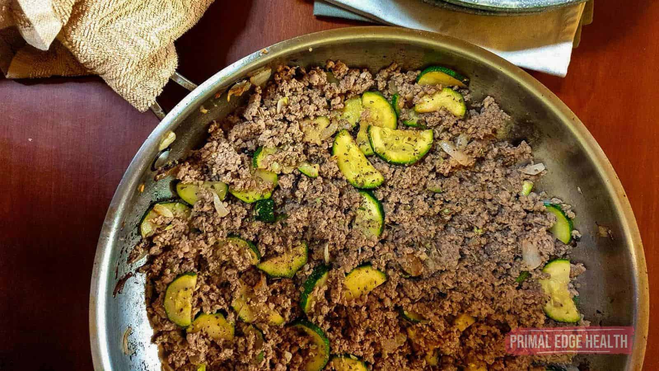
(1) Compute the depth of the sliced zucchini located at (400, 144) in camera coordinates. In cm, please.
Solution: About 27.6 cm
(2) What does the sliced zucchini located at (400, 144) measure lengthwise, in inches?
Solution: About 1.4 in
